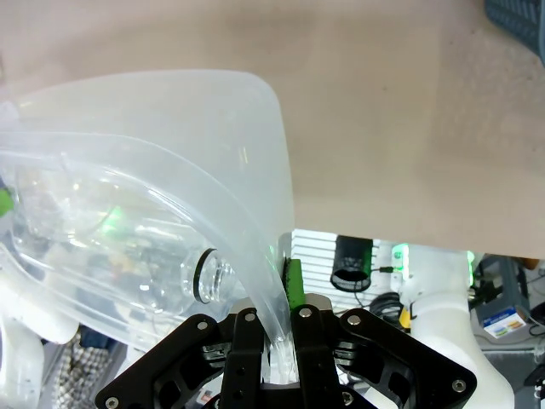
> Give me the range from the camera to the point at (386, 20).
It's roughly 9.1 inches from the lens.
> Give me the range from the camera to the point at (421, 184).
It's roughly 13.3 inches from the lens.
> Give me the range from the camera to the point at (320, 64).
It's roughly 10.9 inches from the lens.
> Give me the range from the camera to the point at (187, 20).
It's roughly 10.6 inches from the lens.
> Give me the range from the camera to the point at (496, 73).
It's roughly 8.9 inches from the lens.
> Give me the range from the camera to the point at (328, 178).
It's roughly 14.5 inches from the lens.
